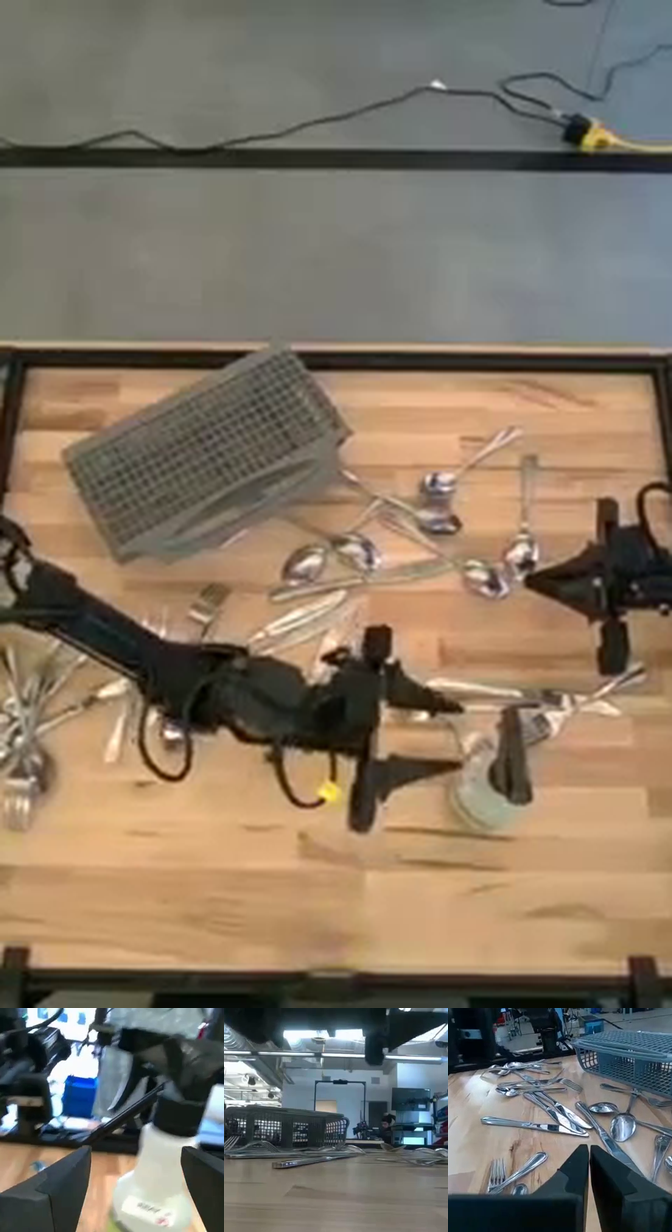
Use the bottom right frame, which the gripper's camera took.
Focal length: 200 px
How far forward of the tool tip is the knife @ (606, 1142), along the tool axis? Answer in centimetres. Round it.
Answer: 17 cm
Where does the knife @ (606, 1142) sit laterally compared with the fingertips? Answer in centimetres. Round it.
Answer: right by 4 cm
